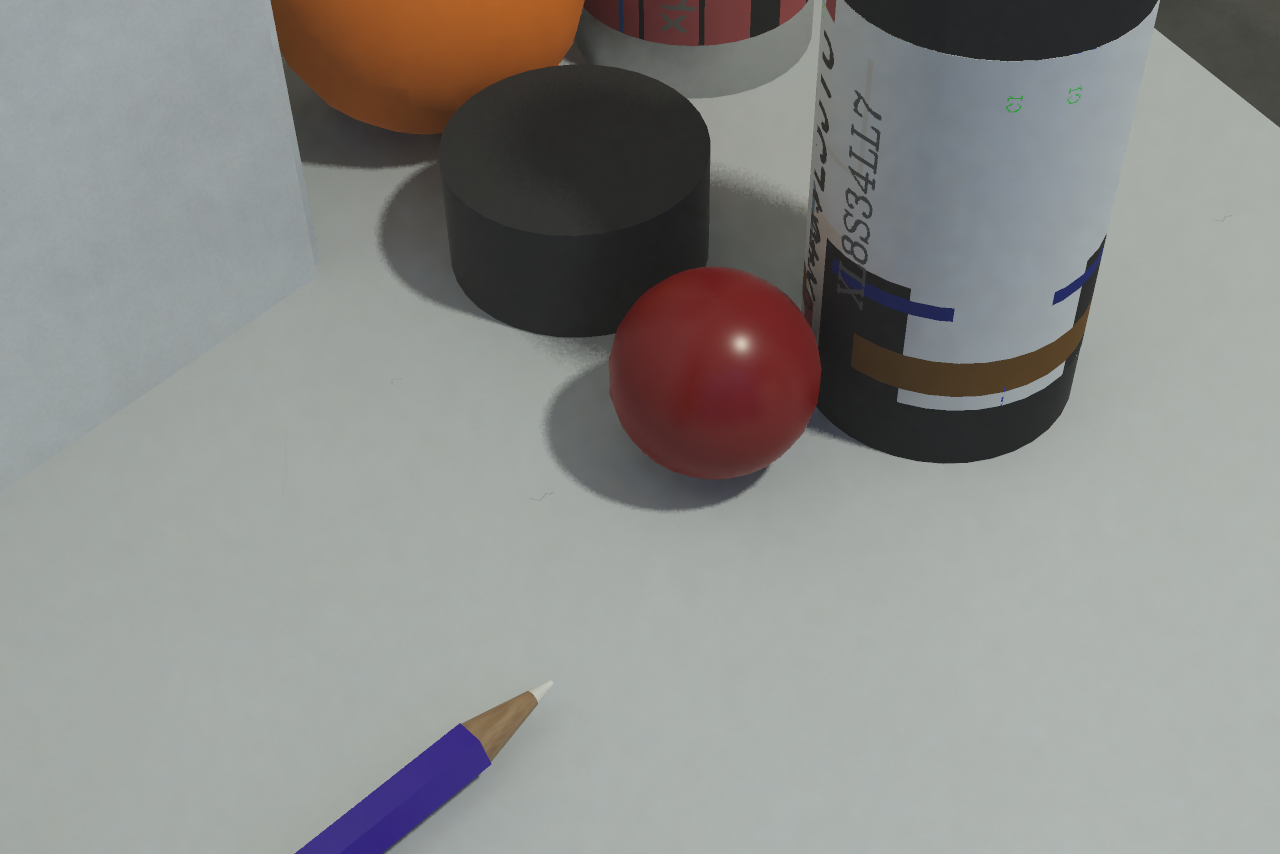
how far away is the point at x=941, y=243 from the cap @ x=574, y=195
8.5 cm
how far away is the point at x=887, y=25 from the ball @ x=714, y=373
6.9 cm
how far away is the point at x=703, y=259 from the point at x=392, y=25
8.1 cm
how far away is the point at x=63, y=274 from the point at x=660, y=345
11.1 cm
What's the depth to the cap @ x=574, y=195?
36.6 cm
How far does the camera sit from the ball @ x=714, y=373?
32.4 cm
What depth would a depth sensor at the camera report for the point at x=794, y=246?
39.7 cm
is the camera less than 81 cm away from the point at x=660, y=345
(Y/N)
Y
